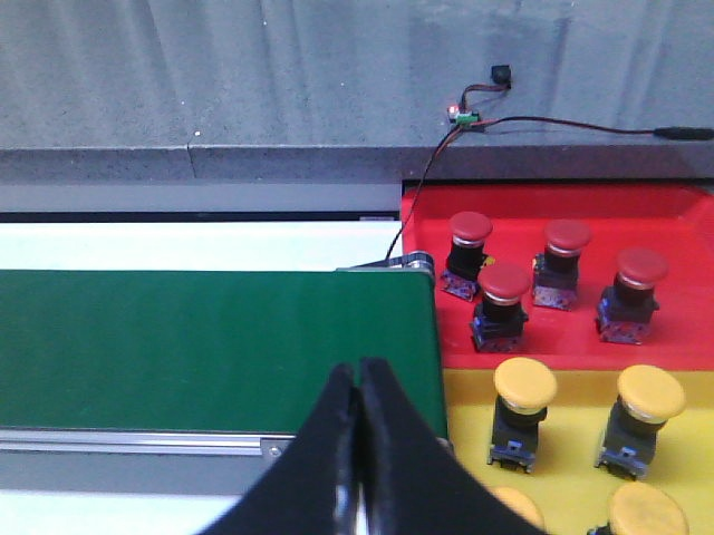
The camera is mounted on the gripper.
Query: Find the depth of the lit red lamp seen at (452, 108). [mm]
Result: 598 millimetres
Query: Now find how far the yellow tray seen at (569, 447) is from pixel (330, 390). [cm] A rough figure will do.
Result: 35 centimetres
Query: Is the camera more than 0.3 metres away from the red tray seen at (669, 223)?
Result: yes
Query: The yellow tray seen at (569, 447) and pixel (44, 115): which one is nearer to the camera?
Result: the yellow tray seen at (569, 447)
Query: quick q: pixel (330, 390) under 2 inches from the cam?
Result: no
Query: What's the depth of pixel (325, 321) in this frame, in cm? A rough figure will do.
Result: 40 centimetres
